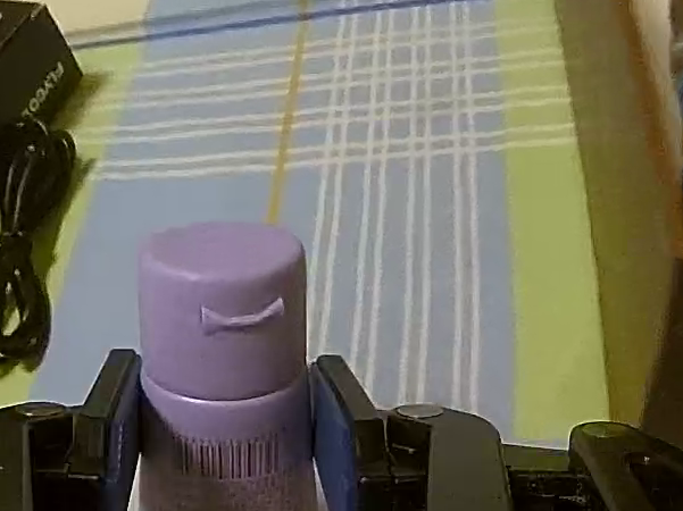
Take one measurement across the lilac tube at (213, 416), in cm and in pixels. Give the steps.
True size ≈ 2.4 cm
Edge pixels: (142, 416), (309, 416)
Apparent size = 309 − 142 = 167 px
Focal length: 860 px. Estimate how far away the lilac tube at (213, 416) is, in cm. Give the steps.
Depth = focal length × true size ÷ apparent size = 860 × 2.4 ÷ 167 = 12.4 cm
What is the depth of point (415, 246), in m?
0.25
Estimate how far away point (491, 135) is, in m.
0.26
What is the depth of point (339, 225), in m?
0.26
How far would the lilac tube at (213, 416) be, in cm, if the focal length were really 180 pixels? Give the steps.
Depth = focal length × true size ÷ apparent size = 180 × 2.4 ÷ 167 = 2.6 cm
